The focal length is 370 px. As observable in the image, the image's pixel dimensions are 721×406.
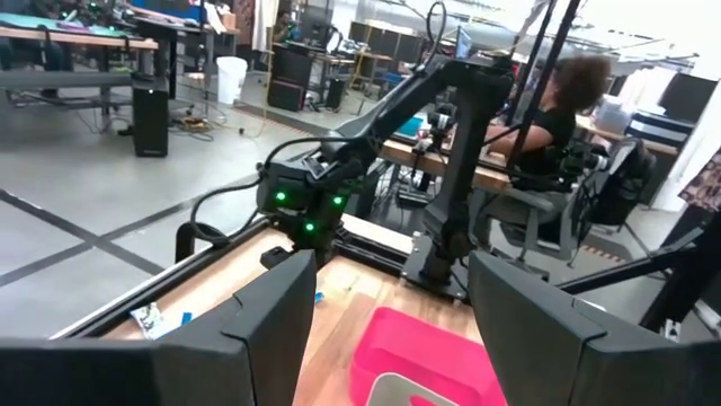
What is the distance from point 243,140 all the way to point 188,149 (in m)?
0.71

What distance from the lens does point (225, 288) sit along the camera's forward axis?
1.920 feet

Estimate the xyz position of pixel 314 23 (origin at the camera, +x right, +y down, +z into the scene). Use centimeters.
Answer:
(-66.1, -252.1, 501.1)

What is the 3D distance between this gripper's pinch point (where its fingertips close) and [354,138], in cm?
39.9

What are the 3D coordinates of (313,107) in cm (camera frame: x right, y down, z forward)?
(-75.0, -150.3, 558.4)

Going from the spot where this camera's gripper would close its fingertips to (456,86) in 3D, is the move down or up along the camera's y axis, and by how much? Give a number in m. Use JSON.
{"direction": "up", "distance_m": 0.190}

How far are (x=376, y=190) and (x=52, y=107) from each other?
331.9 cm

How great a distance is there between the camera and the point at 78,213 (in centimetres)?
214.5

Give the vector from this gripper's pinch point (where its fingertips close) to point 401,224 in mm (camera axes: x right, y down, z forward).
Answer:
(262, 114, 2455)

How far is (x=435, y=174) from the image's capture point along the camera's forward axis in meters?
1.67

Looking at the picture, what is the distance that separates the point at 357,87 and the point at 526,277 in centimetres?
558.1

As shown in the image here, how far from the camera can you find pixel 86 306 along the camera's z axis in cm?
154.7

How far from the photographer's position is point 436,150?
5.766ft

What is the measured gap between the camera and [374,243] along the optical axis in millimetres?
786

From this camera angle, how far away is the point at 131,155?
3054 millimetres

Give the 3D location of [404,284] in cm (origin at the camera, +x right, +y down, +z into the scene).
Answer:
(8.1, 15.1, 70.3)

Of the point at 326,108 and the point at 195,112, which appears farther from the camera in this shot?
the point at 326,108

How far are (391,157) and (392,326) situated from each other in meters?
1.28

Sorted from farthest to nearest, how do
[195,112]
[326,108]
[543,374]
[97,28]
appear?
[326,108]
[195,112]
[97,28]
[543,374]

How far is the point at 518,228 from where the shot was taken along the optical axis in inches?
79.84

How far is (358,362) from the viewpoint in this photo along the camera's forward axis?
1.473 ft

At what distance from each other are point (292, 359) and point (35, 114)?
448.0cm

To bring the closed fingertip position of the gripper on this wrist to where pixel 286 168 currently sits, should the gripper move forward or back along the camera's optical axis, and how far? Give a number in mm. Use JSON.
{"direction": "forward", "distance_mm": 378}

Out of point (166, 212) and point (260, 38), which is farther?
point (260, 38)

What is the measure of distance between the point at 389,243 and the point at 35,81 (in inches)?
134.98

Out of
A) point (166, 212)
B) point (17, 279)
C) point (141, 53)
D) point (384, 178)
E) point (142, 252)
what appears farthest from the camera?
point (141, 53)

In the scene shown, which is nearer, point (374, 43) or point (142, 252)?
point (142, 252)
